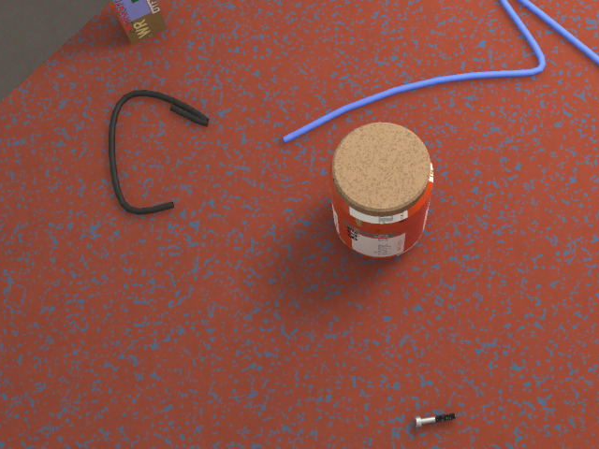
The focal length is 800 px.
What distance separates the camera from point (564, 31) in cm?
79.2

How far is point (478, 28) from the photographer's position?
0.809 meters

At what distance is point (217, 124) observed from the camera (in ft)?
2.616

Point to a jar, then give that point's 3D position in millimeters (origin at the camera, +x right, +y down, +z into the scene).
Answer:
(380, 189), at (64, -28, 631)

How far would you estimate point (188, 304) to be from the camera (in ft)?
2.413

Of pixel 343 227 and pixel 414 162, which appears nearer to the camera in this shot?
pixel 414 162

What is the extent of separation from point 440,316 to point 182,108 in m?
0.327

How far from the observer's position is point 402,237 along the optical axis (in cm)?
68.5

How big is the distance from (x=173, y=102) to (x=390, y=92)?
21.8cm

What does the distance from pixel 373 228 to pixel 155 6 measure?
339mm

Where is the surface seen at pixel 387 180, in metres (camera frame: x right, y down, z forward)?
(0.069, -0.035, 0.633)

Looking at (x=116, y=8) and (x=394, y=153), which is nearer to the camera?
(x=394, y=153)

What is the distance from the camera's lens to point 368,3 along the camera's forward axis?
83.1 centimetres

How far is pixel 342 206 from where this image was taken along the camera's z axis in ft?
2.129

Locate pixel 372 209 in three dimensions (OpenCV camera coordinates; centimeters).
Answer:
(5.7, -1.2, 62.6)

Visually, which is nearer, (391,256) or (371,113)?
(391,256)

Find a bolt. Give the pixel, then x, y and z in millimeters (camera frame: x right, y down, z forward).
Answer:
(432, 419), at (112, 164, 674)

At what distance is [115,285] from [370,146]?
28.0 cm

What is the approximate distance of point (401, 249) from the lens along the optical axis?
2.350ft
